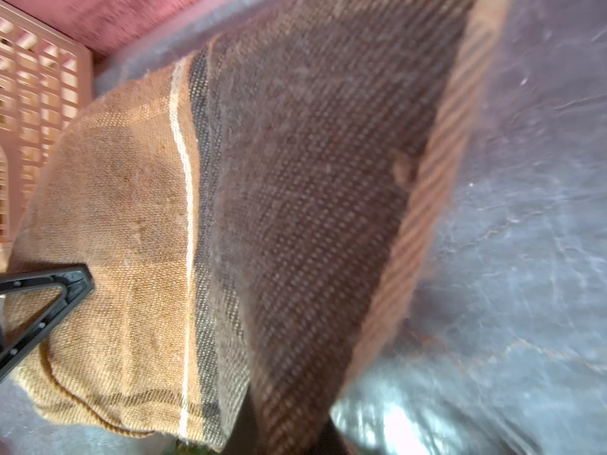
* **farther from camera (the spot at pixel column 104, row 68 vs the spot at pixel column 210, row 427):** The spot at pixel column 104, row 68
